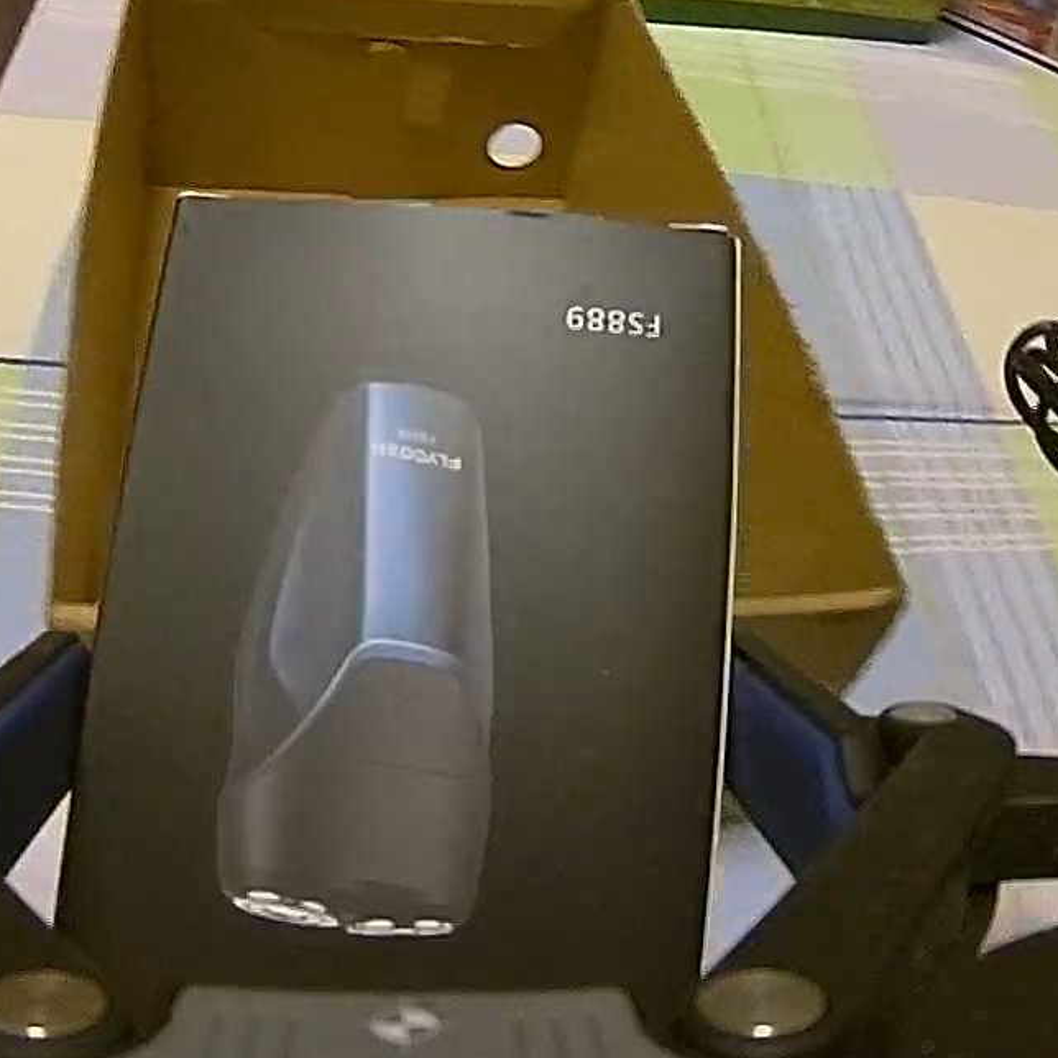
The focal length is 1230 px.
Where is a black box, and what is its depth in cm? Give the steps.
Position in the image: (413, 674)
Edges: (104, 602), (727, 643)
Span in pixels = √((727 − 104)² + (643 − 602)²) = 624 px
Actual span ≈ 7.5 cm
Distance = focal length × actual span ÷ span in pixels = 1230 × 7.5 ÷ 624 = 14.8 cm
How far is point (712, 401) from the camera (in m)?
0.152
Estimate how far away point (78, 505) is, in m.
0.307
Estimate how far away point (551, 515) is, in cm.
14.6
